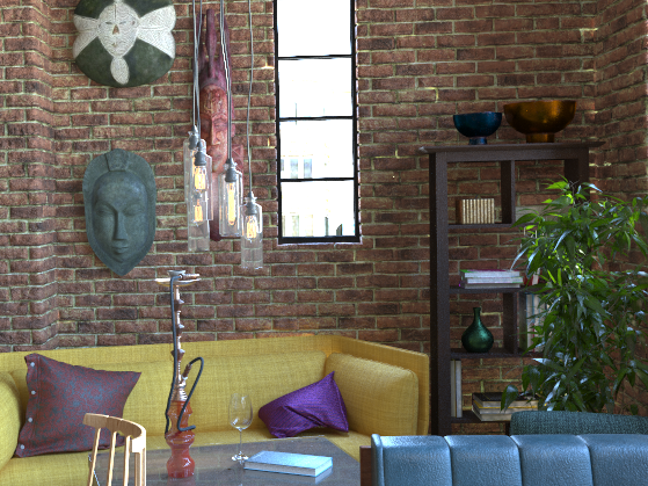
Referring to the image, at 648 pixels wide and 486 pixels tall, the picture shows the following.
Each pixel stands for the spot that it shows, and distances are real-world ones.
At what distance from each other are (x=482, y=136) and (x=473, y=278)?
0.66 metres

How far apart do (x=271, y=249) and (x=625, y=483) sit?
9.01 ft

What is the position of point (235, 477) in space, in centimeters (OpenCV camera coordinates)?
(-30, 79, 347)

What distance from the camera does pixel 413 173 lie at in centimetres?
513

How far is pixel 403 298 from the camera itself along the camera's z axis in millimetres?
5154

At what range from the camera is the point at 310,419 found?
4.58 meters

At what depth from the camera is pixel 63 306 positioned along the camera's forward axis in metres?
5.07

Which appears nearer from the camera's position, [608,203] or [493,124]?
[608,203]

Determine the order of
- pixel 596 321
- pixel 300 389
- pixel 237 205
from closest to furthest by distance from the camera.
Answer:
1. pixel 237 205
2. pixel 596 321
3. pixel 300 389

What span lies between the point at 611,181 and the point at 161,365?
7.44ft

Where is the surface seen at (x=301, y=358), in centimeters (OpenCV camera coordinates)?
(-11, 56, 496)

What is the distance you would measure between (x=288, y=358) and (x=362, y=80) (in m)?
1.42

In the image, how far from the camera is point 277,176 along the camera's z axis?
5183mm

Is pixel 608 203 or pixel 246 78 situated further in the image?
pixel 246 78

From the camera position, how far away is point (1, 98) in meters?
4.65

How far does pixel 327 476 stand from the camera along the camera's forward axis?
349 cm

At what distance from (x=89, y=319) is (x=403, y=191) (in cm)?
170

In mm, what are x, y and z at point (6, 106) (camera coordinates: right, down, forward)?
(-1493, -644, 4666)

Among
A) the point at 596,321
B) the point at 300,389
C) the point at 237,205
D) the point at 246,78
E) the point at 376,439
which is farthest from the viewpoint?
the point at 246,78

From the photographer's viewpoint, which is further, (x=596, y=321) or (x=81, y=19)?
(x=81, y=19)

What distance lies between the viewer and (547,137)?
16.0ft

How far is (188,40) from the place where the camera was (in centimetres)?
505

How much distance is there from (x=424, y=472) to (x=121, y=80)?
3012mm
